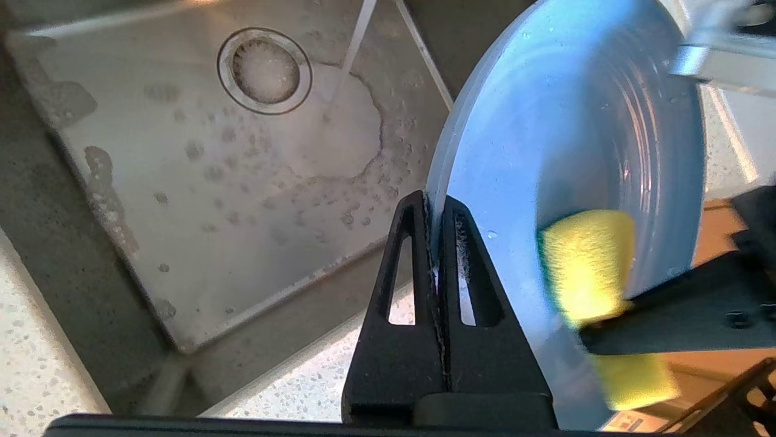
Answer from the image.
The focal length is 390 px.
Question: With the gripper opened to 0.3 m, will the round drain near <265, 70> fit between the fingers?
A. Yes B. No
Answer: A.

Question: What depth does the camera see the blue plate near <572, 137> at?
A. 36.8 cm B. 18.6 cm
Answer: B.

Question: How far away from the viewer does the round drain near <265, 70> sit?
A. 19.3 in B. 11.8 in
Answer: A.

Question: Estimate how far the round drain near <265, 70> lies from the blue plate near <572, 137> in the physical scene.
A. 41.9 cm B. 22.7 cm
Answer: A.

